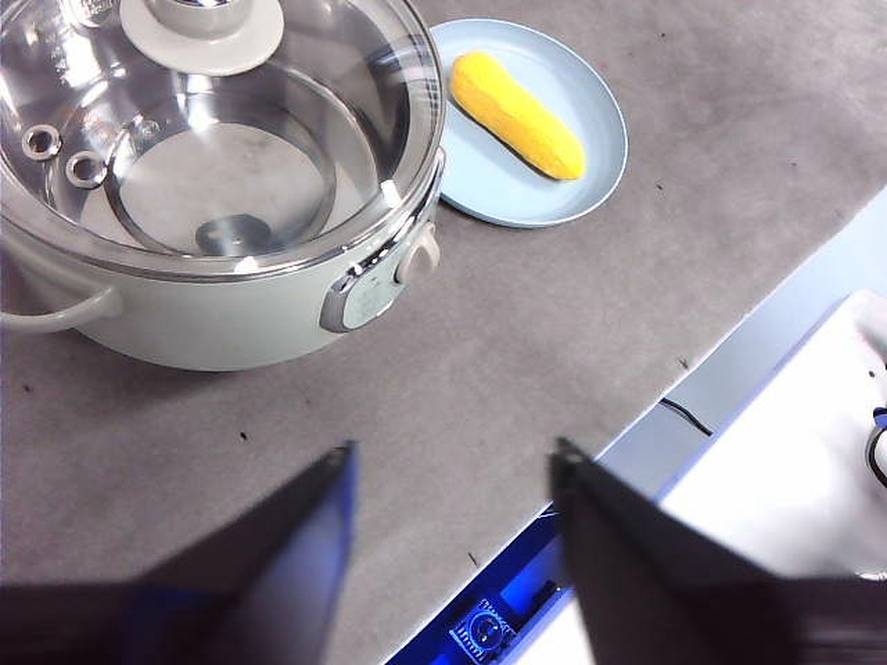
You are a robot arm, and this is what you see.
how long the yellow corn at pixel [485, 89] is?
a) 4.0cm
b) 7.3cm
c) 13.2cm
c)
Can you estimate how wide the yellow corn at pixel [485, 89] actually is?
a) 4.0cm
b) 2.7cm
a)
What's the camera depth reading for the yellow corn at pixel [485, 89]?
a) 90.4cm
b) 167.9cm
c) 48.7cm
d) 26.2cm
c)
